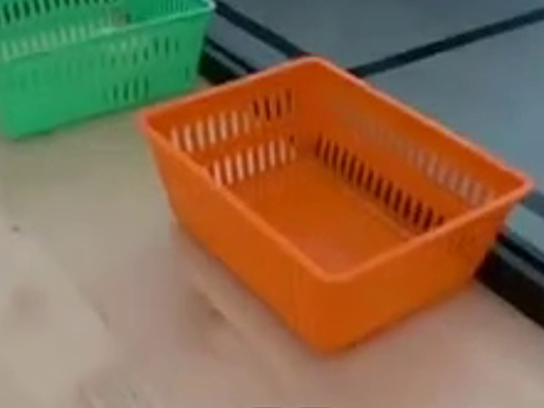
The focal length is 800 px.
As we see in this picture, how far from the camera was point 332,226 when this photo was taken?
0.414 meters

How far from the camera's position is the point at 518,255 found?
1.225ft

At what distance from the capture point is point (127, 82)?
505 mm

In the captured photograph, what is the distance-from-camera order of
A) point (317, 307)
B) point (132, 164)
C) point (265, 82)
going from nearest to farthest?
point (317, 307) → point (265, 82) → point (132, 164)

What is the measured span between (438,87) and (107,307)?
1935 mm

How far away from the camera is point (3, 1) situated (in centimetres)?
53.7

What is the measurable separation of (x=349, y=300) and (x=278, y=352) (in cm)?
4.2

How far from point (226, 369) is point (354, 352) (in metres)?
0.055

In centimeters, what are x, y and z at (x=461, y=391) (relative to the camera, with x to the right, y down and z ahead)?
(7.6, 7.6, 32.7)

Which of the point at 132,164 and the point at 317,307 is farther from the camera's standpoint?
the point at 132,164

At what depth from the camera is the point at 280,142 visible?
1.471ft

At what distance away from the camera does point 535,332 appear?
0.354m

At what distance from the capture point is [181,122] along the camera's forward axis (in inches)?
16.03

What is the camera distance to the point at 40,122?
48.8 cm

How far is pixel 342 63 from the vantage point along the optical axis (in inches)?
89.32

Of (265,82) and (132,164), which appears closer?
(265,82)

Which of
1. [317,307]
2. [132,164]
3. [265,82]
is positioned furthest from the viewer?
[132,164]

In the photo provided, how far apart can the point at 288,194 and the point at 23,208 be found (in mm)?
141

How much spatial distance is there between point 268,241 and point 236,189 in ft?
0.369

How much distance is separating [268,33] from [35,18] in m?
1.862

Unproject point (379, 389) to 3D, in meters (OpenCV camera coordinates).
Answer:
(0.043, 0.075, 0.328)

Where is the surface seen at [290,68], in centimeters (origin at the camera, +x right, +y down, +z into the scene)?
(0.9, -6.9, 43.7)
